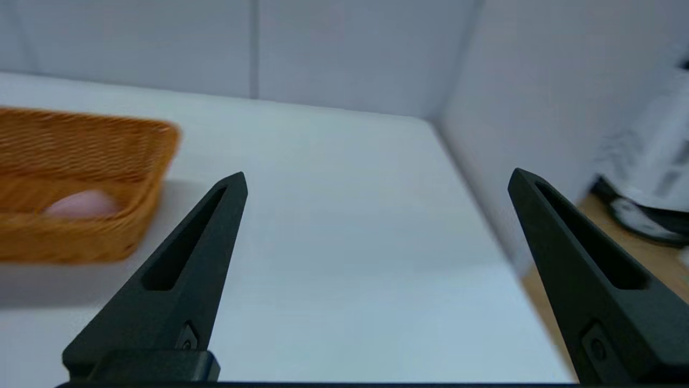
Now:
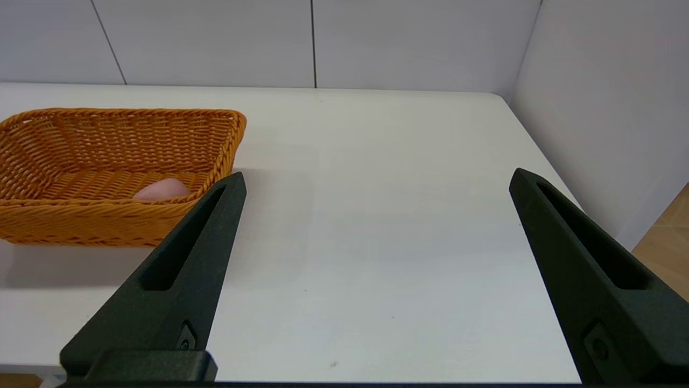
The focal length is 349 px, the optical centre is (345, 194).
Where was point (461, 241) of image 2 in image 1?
[387, 259]
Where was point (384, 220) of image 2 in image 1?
[317, 237]
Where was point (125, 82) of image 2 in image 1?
[36, 72]
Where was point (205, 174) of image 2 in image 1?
[135, 185]
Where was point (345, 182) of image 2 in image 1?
[282, 198]
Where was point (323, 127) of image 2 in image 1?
[261, 140]
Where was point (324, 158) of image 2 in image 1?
[262, 172]
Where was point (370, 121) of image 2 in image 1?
[308, 137]
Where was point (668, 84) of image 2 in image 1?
[556, 131]
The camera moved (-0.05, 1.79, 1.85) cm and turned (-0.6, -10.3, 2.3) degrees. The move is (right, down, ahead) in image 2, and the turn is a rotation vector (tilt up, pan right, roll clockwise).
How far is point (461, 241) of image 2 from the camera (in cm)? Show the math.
In image 1: (387, 259)
Lens distortion: small
Corrected for the turn = (387, 259) rotated by (0.6, 10.3, -2.3) degrees = (455, 255)
Shift in y = 255 - 241 = 14 px
Pixels from centre = 255 - 194 = 61 px
Depth = (focal length · move down - pixels from centre · move ahead) / shift = (349 · 1.79 - 61 · 1.85) / 14 = (624.71 - 112.85) / 14 = 511.86 / 14 = 36.6 cm
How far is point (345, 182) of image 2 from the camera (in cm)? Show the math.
In image 1: (282, 198)
Lens distortion: small
Corrected for the turn = (282, 198) rotated by (0.6, 10.3, -2.3) degrees = (346, 196)
Shift in y = 196 - 182 = 14 px
Pixels from centre = 196 - 194 = 2 px
Depth = (focal length · move down - pixels from centre · move ahead) / shift = (349 · 1.79 - 2 · 1.85) / 14 = (624.71 - 3.7) / 14 = 621.01 / 14 = 44.4 cm
